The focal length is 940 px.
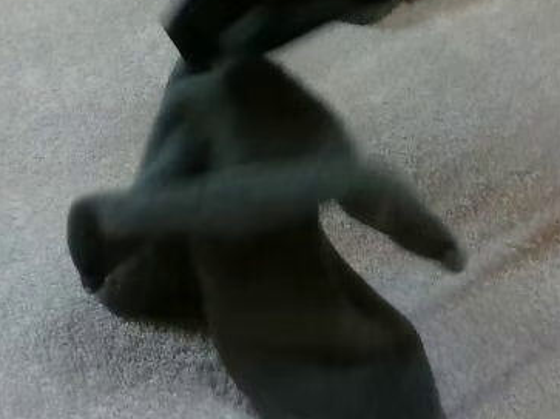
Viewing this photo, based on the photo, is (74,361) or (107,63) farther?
(107,63)

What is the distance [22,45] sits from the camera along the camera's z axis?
616 mm

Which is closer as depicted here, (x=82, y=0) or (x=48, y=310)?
(x=48, y=310)

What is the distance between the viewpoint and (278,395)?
427 millimetres

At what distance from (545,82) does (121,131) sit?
10.75 inches

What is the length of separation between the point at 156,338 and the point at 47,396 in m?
0.057

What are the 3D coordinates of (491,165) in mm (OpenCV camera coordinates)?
(126, -26, 555)

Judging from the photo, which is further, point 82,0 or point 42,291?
point 82,0

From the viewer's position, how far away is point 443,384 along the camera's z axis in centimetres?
45.7

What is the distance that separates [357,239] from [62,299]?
0.516 feet

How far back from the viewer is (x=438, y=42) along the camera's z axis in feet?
2.067

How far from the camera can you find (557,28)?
64.3cm

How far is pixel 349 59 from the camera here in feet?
2.019

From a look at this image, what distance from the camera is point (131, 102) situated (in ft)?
1.914

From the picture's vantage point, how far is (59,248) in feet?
1.669

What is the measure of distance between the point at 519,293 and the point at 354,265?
0.290 feet

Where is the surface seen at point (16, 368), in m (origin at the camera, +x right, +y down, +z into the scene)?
(-0.125, 0.076, 0.461)

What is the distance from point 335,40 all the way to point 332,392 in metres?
0.282

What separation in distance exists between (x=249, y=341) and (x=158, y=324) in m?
0.075

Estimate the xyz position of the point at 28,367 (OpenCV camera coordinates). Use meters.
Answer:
(-0.119, 0.075, 0.461)

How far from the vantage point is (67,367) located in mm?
461
